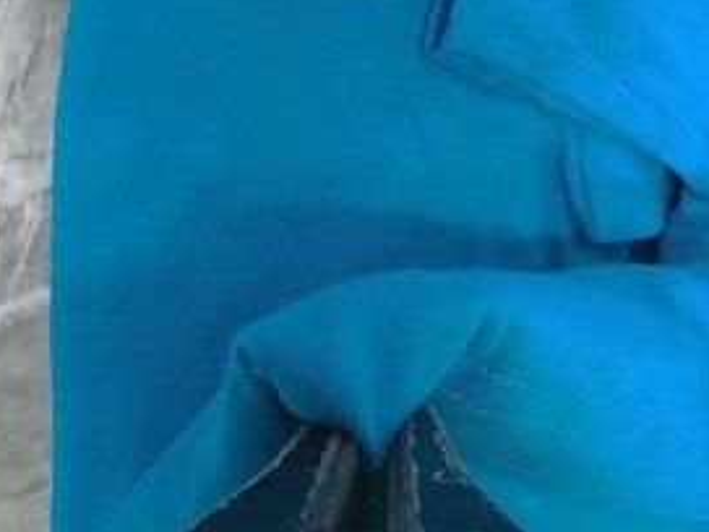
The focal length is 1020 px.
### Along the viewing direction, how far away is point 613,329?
15.3 cm

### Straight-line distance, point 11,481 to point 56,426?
1.4 cm

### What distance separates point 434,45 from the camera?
18.9 cm

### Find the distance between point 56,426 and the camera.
18.4 cm

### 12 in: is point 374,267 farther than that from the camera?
No

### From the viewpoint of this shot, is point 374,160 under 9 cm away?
No

